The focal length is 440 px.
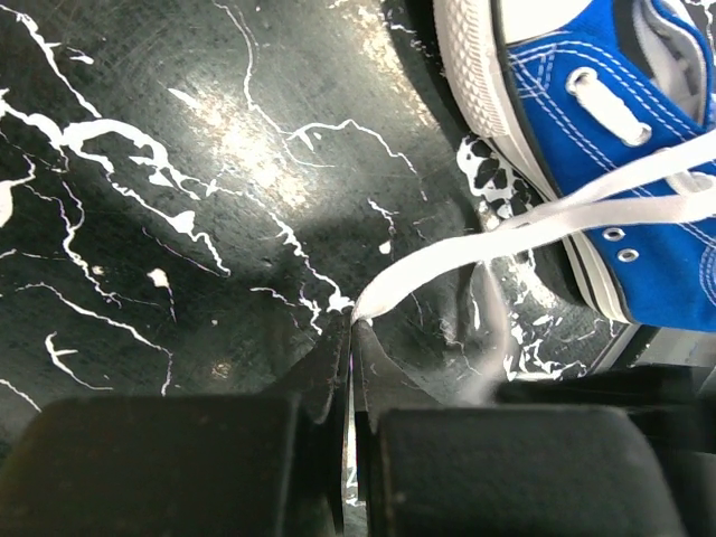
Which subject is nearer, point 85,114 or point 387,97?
point 85,114

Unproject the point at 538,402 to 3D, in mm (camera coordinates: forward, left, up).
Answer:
(194, -80, -58)

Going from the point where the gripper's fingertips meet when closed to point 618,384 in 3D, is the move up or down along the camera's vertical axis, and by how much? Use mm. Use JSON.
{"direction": "down", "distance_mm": 27}

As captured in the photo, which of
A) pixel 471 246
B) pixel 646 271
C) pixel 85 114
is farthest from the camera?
pixel 646 271

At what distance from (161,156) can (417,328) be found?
0.439ft

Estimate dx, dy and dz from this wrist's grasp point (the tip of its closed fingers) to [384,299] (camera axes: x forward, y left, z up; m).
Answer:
(0.005, -0.011, 0.010)

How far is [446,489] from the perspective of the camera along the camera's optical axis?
0.097 feet

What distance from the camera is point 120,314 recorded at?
0.476ft

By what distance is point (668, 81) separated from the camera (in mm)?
170

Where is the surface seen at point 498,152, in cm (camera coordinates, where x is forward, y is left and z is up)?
(19.4, -6.2, 5.4)

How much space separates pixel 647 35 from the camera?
0.16 meters

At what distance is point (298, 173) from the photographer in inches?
6.32

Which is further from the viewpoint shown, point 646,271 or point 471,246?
point 646,271

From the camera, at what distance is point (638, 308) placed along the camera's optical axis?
238mm

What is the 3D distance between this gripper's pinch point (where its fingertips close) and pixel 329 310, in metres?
0.04

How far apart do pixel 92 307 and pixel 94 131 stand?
5.5 cm

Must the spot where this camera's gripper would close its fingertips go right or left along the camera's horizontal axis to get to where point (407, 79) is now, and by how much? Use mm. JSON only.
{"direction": "right", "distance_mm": 21}

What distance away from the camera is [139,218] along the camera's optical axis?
0.14m

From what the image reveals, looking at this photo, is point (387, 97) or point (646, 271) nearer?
point (387, 97)

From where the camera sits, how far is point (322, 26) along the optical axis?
150mm

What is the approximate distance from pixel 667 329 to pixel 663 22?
260mm

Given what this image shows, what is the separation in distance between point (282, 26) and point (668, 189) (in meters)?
0.16

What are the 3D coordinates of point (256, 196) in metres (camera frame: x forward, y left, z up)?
(0.156, 0.037, 0.027)

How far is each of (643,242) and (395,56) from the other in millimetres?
140

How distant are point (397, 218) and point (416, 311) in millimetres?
48

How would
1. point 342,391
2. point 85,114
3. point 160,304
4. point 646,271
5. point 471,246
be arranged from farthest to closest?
1. point 646,271
2. point 471,246
3. point 160,304
4. point 85,114
5. point 342,391

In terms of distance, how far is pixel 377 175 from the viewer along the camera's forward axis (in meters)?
0.18
